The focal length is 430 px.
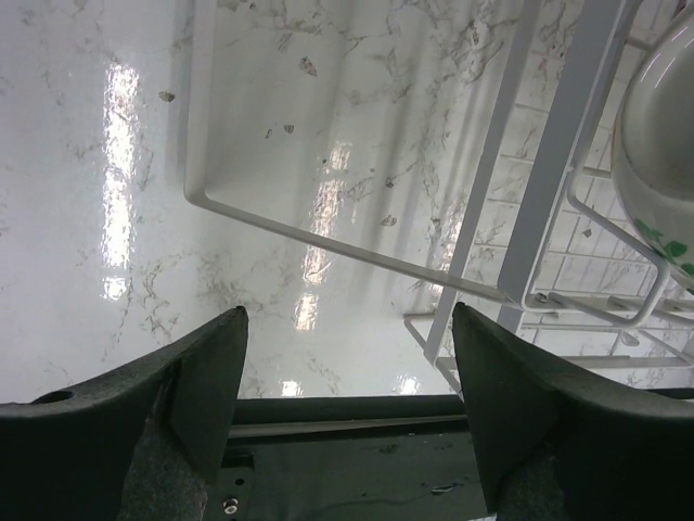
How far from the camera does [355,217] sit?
0.883 ft

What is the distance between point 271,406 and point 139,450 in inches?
9.60

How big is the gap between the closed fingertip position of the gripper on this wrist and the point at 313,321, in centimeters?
14.3

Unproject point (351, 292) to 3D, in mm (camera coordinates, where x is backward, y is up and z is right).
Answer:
(-289, -21, -1)

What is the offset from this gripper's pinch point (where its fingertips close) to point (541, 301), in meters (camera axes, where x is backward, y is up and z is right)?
(-0.014, 0.004, 0.074)

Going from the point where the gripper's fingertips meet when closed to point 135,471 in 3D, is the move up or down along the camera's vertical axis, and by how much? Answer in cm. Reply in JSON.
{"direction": "down", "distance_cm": 1.7}

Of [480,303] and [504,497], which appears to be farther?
[480,303]

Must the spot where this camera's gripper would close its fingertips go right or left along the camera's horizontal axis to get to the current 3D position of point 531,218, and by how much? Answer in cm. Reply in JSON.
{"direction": "right", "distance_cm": 6.4}

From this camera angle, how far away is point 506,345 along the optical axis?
4.02 inches

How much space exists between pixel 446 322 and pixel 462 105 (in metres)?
0.134

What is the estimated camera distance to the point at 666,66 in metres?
0.116

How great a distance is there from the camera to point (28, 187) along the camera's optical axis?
8.18 inches

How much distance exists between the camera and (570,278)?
1.139 feet

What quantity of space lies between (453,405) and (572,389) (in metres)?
0.312

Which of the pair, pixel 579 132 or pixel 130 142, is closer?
pixel 579 132

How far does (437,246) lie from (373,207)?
2.28 inches

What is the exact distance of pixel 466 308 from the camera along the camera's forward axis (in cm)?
13.4

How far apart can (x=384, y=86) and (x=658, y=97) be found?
0.153 m

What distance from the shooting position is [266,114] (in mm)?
229

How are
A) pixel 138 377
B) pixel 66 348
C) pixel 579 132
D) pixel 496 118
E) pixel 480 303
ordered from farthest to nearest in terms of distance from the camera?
pixel 480 303, pixel 496 118, pixel 66 348, pixel 579 132, pixel 138 377

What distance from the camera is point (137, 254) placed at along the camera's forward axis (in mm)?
236

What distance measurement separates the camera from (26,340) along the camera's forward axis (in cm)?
23.5

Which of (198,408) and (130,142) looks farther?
(130,142)

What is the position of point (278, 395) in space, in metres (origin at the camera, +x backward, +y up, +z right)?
(-0.302, -0.095, -0.053)

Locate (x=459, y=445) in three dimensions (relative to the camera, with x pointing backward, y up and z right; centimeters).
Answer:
(-38.1, -16.5, 9.5)

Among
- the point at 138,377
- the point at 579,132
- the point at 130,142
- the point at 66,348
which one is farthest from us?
the point at 66,348

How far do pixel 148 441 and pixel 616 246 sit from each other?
15.01 inches
